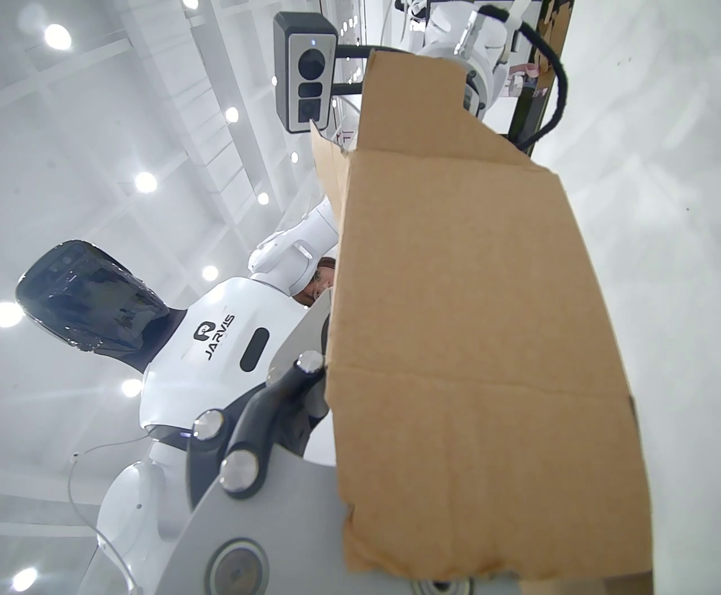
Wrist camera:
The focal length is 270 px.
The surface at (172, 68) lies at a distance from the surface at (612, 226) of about 5.479 m.
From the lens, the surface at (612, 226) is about 0.283 m away.
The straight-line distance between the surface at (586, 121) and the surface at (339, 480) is 0.500 m.
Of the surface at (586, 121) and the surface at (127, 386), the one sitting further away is the surface at (127, 386).
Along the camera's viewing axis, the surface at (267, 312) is 0.433 m out.
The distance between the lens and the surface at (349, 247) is 0.077 m.
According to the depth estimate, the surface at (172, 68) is 3.736 m from the camera.
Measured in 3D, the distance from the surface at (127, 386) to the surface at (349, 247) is 4.800 m.
